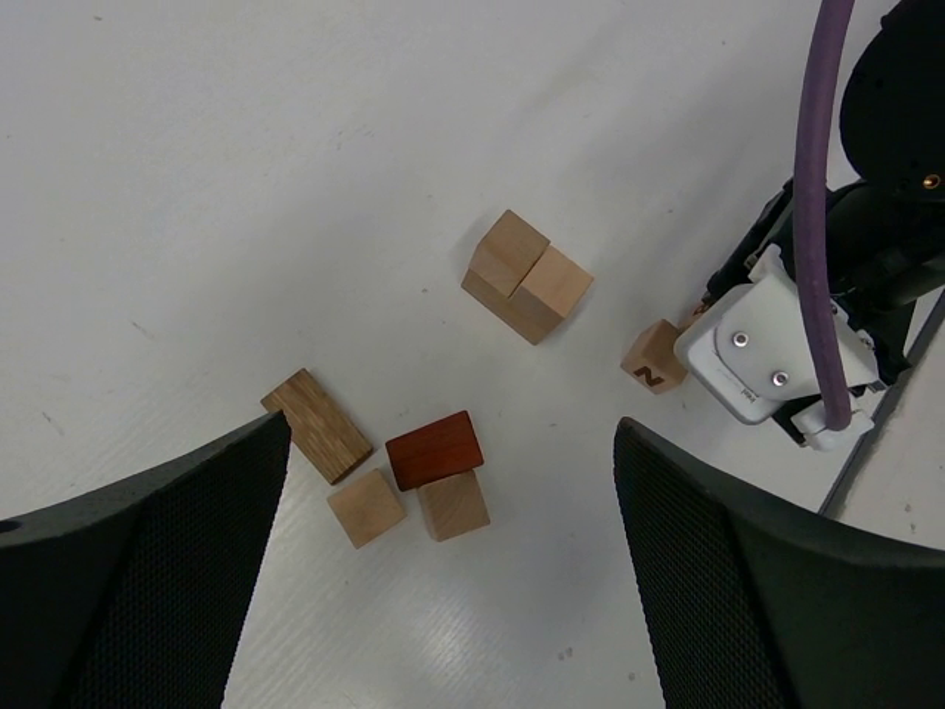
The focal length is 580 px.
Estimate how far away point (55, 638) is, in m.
0.07
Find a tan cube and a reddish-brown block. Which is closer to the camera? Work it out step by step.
Tan cube: at (651, 362), depth ≈ 33.8 cm
Reddish-brown block: at (437, 451), depth ≈ 30.7 cm
Depths: 30.7 < 33.8
Closer: reddish-brown block
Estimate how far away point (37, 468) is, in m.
0.29
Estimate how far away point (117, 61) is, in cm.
35.4
